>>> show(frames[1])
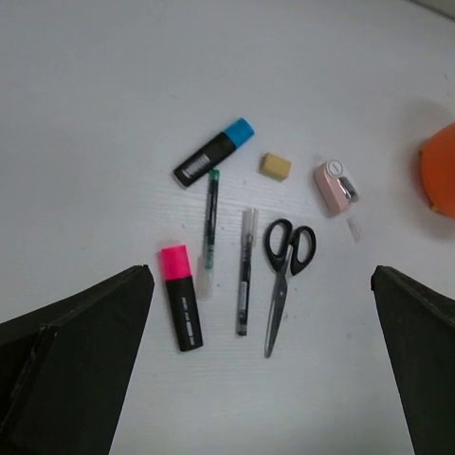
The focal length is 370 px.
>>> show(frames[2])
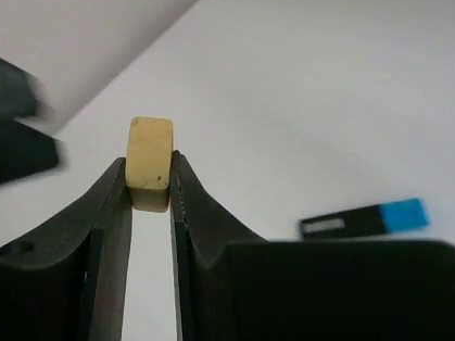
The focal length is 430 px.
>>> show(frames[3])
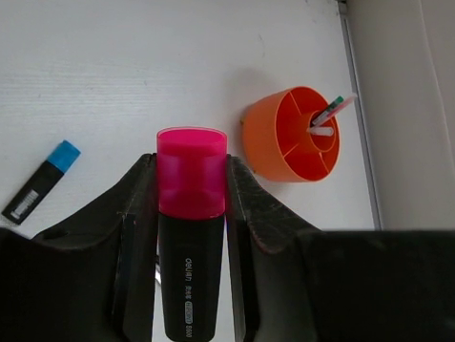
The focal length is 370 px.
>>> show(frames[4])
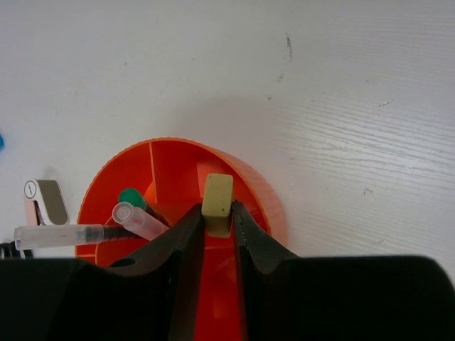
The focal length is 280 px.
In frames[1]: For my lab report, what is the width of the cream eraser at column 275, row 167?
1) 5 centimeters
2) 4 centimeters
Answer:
2)
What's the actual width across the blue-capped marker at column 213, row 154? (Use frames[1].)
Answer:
3 centimeters
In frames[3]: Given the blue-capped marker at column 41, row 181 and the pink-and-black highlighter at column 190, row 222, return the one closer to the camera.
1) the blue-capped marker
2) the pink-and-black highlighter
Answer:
2)
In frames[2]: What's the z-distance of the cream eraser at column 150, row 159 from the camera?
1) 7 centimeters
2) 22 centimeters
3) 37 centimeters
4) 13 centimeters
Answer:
4)
